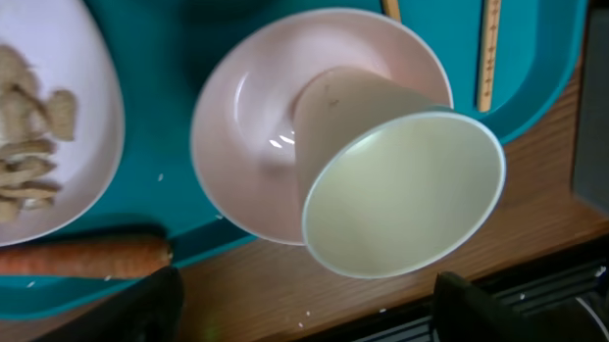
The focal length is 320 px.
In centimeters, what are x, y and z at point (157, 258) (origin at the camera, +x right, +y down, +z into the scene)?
(-9.2, 5.5, 20.0)

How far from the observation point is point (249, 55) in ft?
0.502

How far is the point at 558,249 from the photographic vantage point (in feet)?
0.981

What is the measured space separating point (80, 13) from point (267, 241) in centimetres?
17.3

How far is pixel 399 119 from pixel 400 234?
63mm

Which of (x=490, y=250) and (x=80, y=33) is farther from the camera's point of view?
(x=490, y=250)

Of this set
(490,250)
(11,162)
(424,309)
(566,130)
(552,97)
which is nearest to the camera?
(11,162)

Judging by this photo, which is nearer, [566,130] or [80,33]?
[80,33]

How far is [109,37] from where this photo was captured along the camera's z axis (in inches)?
5.85

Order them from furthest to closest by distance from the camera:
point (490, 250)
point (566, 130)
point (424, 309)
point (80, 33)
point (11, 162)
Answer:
point (424, 309) → point (490, 250) → point (566, 130) → point (11, 162) → point (80, 33)

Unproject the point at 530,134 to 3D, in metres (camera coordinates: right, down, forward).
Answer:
(0.159, -0.026, 0.220)

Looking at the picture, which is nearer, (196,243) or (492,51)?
(492,51)

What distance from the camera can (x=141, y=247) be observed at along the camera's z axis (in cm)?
19.7

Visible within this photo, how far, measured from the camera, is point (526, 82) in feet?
0.631

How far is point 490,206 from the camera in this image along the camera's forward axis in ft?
0.393

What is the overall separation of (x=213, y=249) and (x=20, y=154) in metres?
0.115

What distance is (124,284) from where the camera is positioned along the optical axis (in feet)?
0.715

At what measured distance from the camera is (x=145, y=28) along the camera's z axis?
0.149 meters

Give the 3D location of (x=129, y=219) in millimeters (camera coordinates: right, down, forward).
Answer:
(-113, 32, 206)

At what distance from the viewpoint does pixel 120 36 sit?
0.489 feet

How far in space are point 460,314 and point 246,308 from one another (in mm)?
236

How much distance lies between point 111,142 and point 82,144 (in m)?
0.018

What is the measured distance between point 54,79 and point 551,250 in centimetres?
40.1
